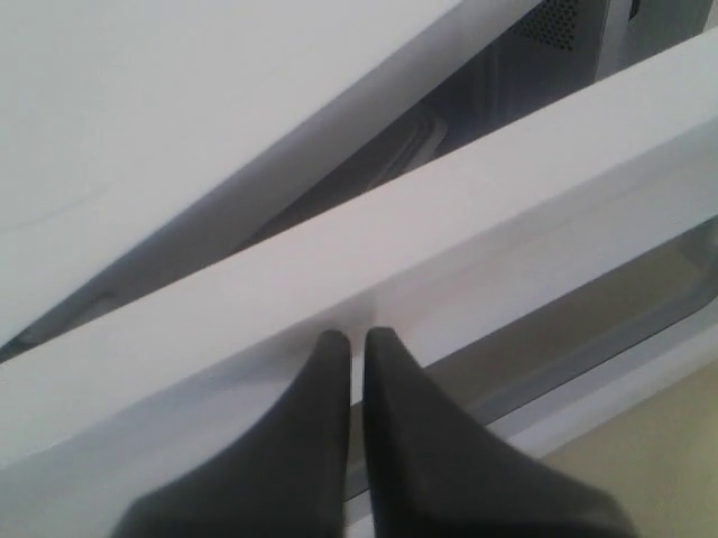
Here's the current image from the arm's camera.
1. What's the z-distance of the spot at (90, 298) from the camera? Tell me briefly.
It's 15.3 cm away.
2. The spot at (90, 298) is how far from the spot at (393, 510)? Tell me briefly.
The distance is about 11.6 cm.
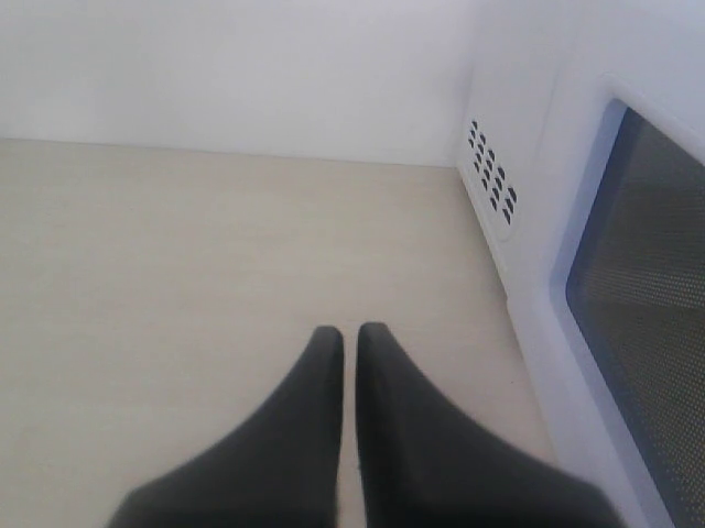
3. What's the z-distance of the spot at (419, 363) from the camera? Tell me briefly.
It's 27.1 cm away.
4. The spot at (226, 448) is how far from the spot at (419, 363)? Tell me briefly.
The distance is about 21.2 cm.
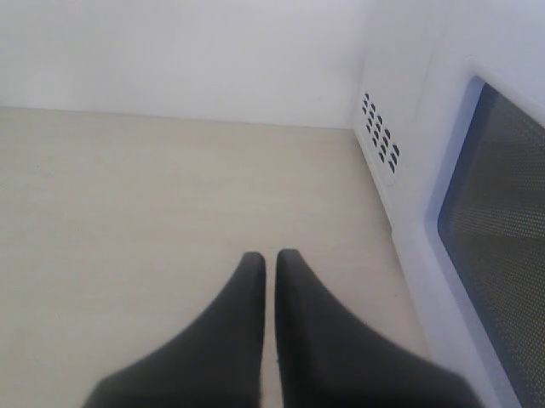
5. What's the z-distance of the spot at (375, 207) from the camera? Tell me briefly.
It's 34.9 cm away.
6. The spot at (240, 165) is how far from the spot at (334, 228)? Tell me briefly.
The distance is about 12.0 cm.
